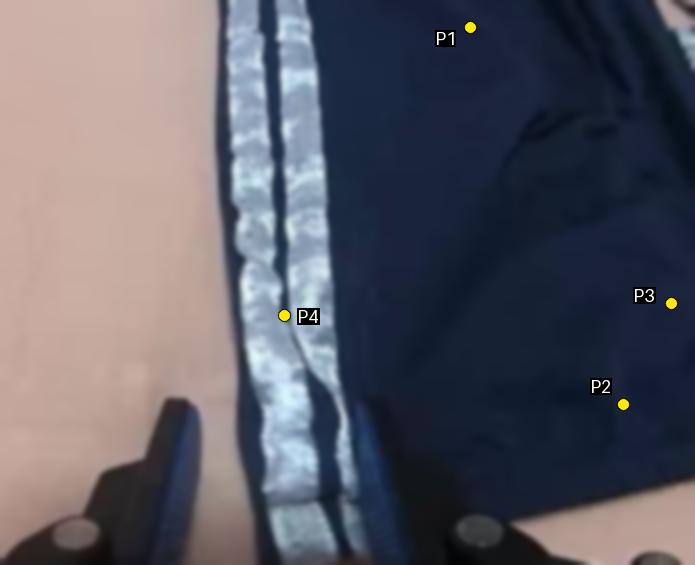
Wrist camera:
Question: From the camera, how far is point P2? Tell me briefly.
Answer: The depth is 168 millimetres.

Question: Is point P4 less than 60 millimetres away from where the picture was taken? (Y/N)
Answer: N.

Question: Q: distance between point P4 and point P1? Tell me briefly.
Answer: Best guess: 128 millimetres.

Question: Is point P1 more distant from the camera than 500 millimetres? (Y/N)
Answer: N.

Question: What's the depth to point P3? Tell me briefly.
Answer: Roughly 191 millimetres.

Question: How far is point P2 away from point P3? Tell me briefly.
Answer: roughly 47 millimetres

